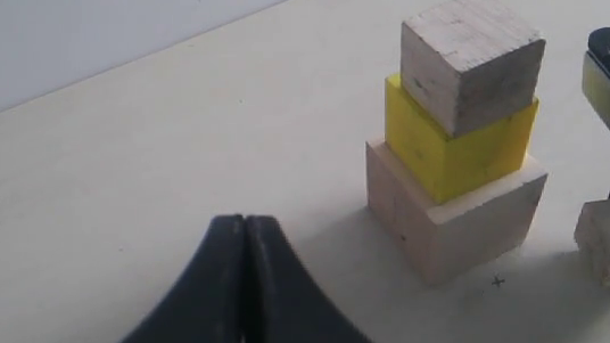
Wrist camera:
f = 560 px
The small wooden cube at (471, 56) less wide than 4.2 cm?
No.
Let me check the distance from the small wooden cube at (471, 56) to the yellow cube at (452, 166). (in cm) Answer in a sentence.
The vector from the small wooden cube at (471, 56) to the yellow cube at (452, 166) has a length of 7.6 cm.
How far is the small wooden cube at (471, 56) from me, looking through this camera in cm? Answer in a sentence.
The distance between the lens and the small wooden cube at (471, 56) is 27.5 cm.
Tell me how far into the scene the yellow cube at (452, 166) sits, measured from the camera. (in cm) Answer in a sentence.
The yellow cube at (452, 166) appears at a camera distance of 32.2 cm.
